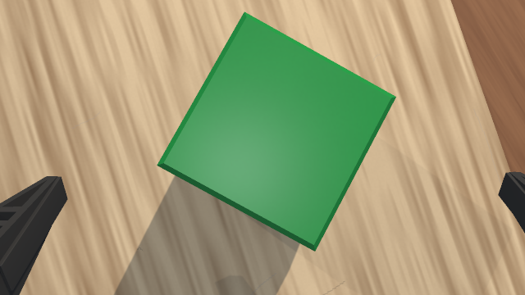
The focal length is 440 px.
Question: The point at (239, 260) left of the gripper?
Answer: yes

